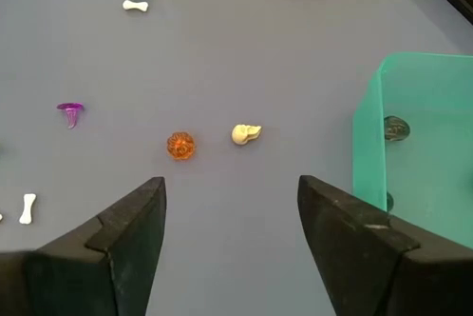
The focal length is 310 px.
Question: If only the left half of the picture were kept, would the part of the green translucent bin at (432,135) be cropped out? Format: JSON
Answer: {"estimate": "yes"}

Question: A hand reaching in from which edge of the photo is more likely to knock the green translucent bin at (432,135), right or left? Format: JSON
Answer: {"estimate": "right"}

